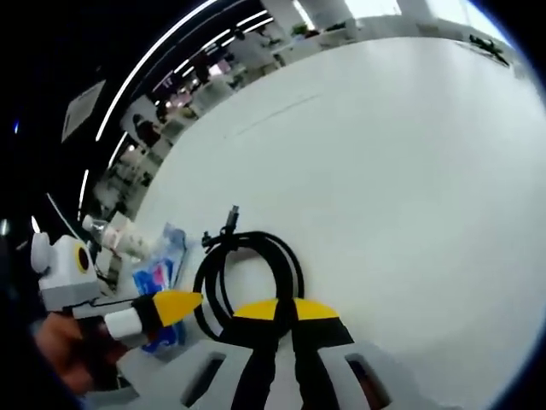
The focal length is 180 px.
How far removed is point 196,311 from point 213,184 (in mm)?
214

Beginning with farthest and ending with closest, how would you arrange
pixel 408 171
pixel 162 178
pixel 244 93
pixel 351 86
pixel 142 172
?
1. pixel 142 172
2. pixel 244 93
3. pixel 162 178
4. pixel 351 86
5. pixel 408 171

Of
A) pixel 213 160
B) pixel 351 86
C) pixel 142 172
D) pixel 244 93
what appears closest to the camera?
pixel 351 86

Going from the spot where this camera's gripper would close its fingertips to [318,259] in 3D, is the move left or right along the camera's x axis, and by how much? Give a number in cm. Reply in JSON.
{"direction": "right", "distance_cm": 1.9}

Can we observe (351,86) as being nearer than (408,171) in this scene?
No

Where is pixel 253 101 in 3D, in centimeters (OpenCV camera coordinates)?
(-8.4, -34.9, 48.1)

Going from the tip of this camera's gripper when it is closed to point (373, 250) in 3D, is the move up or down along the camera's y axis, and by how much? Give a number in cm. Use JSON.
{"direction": "up", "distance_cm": 2.7}

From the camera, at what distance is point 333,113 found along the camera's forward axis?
0.790 ft

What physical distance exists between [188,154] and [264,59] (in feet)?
7.62

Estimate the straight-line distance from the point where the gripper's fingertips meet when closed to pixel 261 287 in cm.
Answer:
4.0

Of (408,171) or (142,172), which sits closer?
(408,171)

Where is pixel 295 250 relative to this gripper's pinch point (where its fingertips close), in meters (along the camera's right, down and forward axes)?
(0.002, -0.023, 0.029)

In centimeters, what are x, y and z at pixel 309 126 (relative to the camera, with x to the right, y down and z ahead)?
(4.3, -13.1, 24.9)

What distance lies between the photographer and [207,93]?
1.76 m

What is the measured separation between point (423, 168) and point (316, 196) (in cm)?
11.3

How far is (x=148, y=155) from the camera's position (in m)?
2.73

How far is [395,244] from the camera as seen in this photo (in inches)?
4.55

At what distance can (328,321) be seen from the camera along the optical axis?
0.251ft

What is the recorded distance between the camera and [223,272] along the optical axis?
0.601 feet

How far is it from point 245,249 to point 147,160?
386.3 cm

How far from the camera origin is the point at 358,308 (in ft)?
0.35

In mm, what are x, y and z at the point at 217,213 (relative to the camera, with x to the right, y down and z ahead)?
(-90, 0, 246)

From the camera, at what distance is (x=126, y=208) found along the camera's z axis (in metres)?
3.25

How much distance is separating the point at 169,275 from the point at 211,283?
10.7 cm

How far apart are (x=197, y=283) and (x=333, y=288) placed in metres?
0.13

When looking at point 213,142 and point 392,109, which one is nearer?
point 392,109

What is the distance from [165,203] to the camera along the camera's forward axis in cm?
40.0
